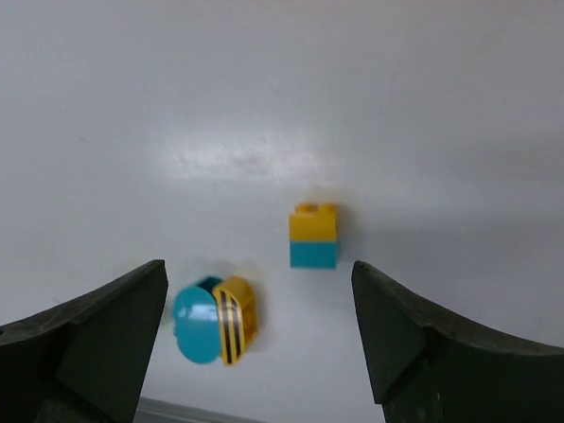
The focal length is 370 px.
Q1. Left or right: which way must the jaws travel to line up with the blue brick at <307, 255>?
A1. right

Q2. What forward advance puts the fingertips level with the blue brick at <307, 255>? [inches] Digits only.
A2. 2.6

